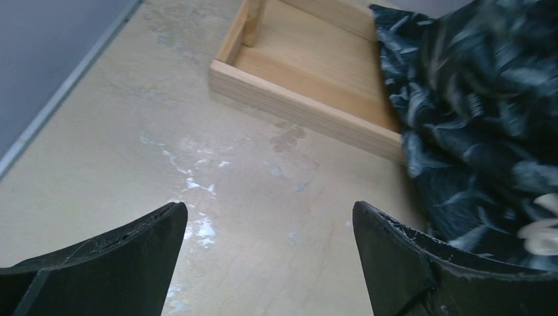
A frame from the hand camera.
the black cloth at (x=470, y=62) along-axis offset from the gripper tips: 215 millimeters.
the black cloth at (x=470, y=62) L/R of the fingertips: Right.
